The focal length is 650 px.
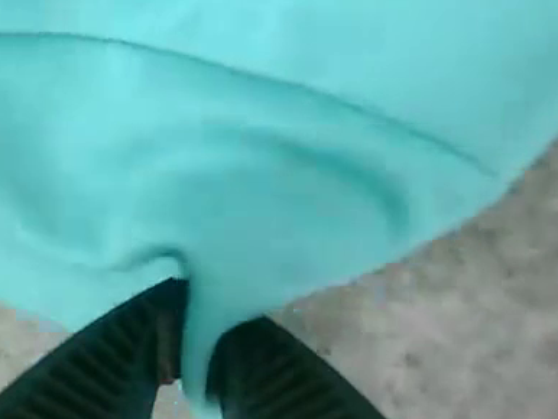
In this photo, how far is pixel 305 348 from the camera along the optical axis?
113mm

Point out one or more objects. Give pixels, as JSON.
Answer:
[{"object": "teal shirt", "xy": [197, 179]}]

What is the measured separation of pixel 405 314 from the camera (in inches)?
5.43

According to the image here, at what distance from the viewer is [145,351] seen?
0.359ft

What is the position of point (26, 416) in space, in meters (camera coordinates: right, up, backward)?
(-0.035, -0.029, -0.091)

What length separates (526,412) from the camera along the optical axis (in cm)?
15.2

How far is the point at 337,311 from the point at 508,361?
39 millimetres

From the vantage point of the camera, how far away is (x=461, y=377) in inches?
5.77

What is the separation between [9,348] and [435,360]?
0.314ft

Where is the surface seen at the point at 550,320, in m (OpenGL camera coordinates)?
(0.055, -0.022, -0.136)

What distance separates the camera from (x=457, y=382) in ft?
0.483

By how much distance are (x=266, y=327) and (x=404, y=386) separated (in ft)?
0.149

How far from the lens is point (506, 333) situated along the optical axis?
139mm

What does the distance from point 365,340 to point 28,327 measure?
73 millimetres

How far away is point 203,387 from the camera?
12.8cm
